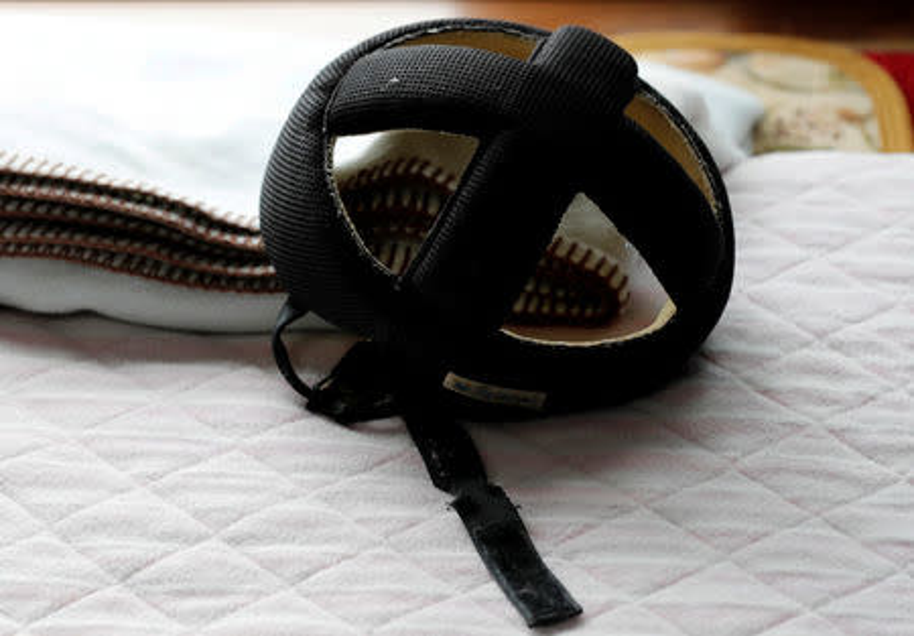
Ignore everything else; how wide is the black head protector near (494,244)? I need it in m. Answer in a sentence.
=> The black head protector near (494,244) is roughly 0.202 metres across.
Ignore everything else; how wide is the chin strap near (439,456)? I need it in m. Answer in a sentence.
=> The chin strap near (439,456) is roughly 0.023 metres across.
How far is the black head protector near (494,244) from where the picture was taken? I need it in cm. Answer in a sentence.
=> In camera coordinates, the black head protector near (494,244) has a depth of 92.9 centimetres.
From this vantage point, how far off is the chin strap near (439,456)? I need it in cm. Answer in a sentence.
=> The z-distance from the camera to the chin strap near (439,456) is 96.1 centimetres.
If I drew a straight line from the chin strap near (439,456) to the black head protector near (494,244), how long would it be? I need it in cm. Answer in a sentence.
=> The distance from the chin strap near (439,456) to the black head protector near (494,244) is 10.0 centimetres.
